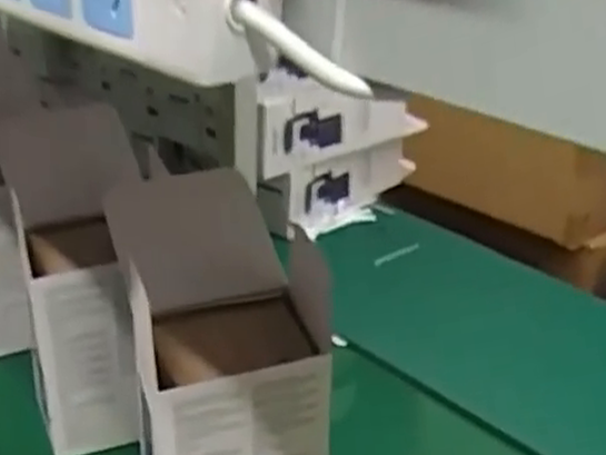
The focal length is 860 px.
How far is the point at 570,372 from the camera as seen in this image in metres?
1.460

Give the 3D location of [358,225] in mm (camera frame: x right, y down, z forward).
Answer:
(89, -3, 1435)

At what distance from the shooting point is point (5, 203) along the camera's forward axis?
969 millimetres

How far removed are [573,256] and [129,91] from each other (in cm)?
84.4

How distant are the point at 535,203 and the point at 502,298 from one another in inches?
11.71

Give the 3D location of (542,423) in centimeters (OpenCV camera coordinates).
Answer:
(40.9, 33.8, 153.5)

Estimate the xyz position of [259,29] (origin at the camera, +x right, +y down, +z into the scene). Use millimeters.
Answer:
(-14, -61, 268)

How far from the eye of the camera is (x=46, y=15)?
13.05 inches

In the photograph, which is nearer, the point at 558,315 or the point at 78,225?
the point at 78,225

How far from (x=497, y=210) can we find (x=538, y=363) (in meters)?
0.329

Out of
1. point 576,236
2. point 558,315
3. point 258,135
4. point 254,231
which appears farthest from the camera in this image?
point 576,236

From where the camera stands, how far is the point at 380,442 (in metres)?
1.092

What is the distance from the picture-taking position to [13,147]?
1.006m

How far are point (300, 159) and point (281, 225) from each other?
106 millimetres

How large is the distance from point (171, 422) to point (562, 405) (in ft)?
3.280

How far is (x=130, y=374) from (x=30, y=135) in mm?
317

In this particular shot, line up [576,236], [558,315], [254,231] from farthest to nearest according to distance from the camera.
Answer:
1. [576,236]
2. [558,315]
3. [254,231]

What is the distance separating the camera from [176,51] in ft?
0.918

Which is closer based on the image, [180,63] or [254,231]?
[180,63]

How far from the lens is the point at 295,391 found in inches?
28.11

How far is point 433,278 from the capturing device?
1409mm

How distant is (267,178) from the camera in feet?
4.329

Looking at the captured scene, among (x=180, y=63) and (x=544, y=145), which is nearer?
(x=180, y=63)
